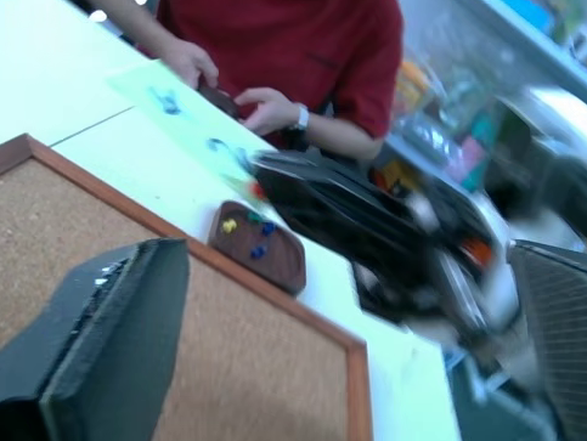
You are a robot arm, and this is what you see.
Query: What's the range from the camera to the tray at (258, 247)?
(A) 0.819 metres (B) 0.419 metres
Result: B
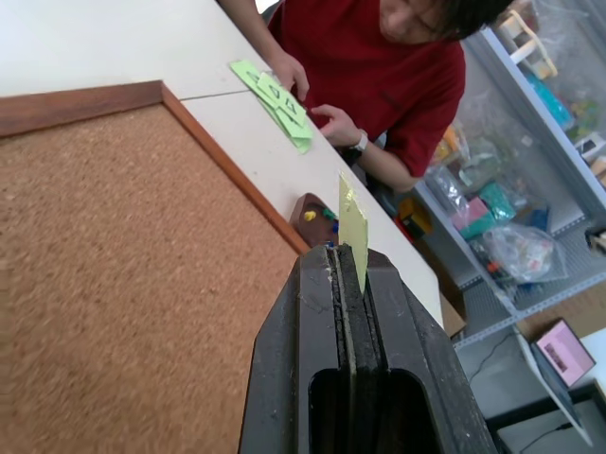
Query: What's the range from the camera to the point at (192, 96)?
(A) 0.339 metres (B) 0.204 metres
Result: A
